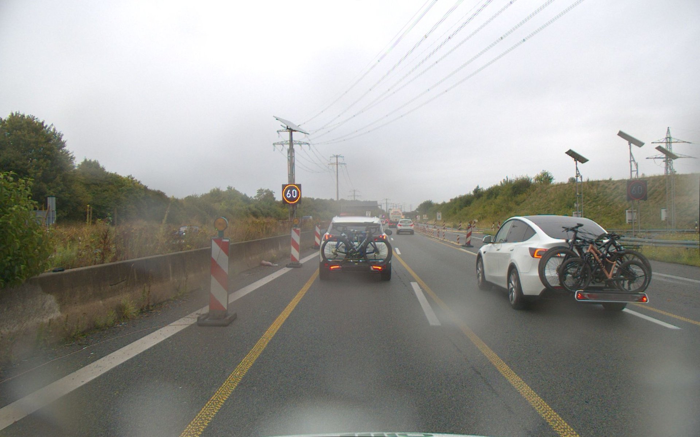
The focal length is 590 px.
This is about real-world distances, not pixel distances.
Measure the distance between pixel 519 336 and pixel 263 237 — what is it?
14.8m

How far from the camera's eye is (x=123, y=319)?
28.0 feet

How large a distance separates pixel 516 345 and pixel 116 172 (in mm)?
75294

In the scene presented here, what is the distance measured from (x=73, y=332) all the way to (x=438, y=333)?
15.1 feet

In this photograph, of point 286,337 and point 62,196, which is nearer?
point 286,337

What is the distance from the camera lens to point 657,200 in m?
63.1

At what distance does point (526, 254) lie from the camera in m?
9.84

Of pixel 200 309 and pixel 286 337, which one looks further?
pixel 200 309

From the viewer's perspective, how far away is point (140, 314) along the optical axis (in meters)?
9.03

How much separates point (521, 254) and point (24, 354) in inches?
295

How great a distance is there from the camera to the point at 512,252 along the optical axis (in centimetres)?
1072

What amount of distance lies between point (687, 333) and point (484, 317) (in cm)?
280

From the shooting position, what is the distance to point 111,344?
7052mm

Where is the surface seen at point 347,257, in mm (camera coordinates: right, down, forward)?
(-190, 938, 13539)

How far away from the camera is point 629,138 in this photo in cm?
3494

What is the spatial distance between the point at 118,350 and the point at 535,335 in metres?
5.23

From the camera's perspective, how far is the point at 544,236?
31.3 feet

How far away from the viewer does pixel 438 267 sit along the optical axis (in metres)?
19.2

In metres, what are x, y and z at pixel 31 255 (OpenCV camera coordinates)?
(-3.43, 0.41, 6.22)

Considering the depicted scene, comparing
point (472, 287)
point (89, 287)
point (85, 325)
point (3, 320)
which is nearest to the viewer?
point (3, 320)

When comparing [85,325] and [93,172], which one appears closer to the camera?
[85,325]

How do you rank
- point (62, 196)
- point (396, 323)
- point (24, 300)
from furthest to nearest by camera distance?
1. point (62, 196)
2. point (396, 323)
3. point (24, 300)

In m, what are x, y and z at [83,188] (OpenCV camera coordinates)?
(-31.16, -2.94, 67.45)
